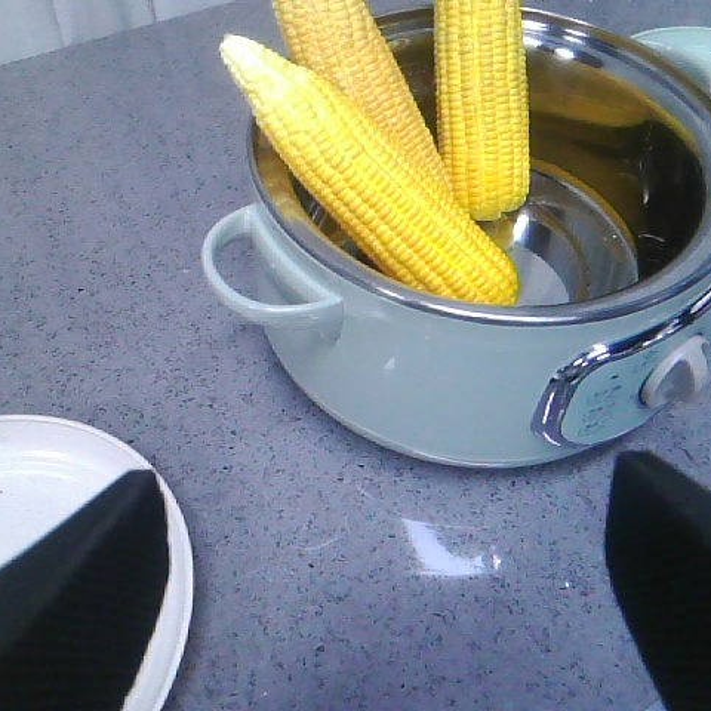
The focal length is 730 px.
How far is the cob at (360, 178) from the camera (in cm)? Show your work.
Actual span ≈ 4.5 cm
Edge pixels: (329, 210), (396, 143)
Span in the image = √((396 − 329)² + (210 − 143)²) = 95 px
Distance from the camera = focal length × actual span ÷ span in the image = 730 × 4.5 ÷ 95 = 34.6 cm
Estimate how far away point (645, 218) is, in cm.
42.5
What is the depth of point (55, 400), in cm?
41.2
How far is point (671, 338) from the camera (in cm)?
31.1
